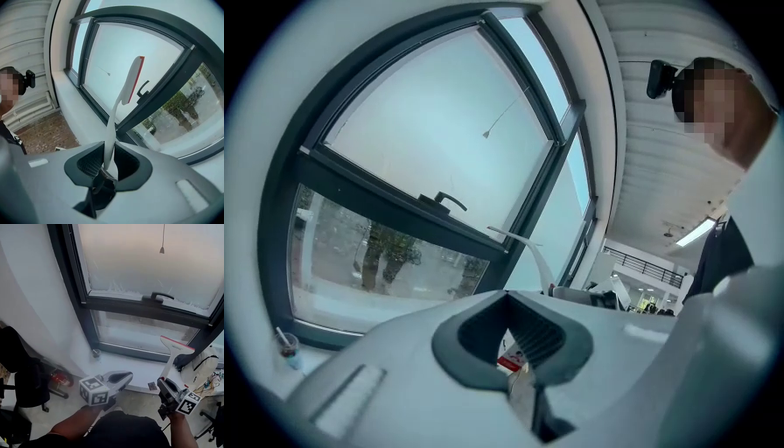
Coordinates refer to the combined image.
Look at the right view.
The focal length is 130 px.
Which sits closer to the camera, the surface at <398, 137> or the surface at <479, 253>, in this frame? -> the surface at <398, 137>
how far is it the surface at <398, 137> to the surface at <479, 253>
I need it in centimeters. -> 54.6 centimeters
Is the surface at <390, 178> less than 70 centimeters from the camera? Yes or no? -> yes
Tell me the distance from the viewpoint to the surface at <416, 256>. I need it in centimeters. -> 48.7 centimeters
